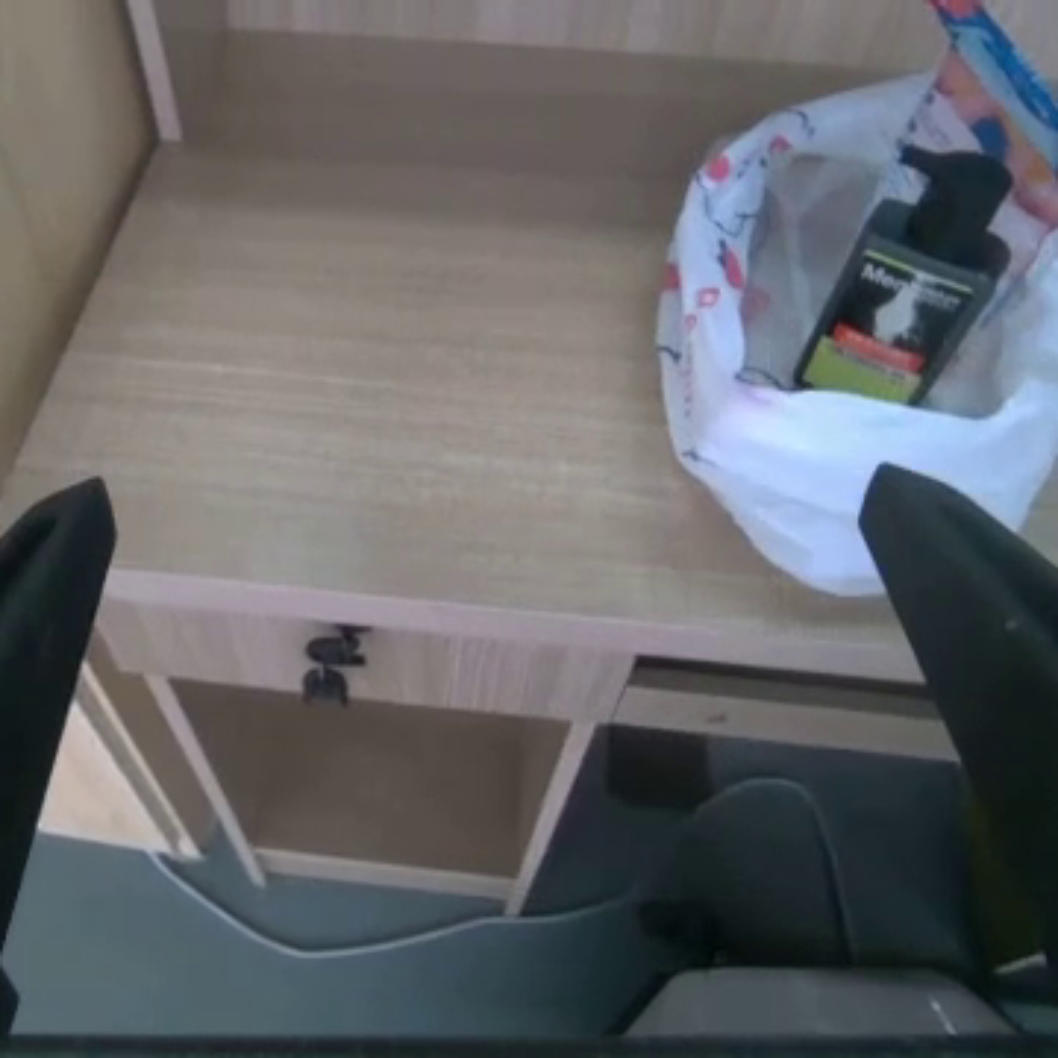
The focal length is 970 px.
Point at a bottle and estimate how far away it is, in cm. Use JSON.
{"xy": [927, 265], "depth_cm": 43.4}
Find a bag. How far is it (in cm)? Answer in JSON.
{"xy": [789, 451], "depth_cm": 40.3}
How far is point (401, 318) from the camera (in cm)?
54.6
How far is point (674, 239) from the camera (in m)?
0.550
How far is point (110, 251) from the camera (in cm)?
60.3
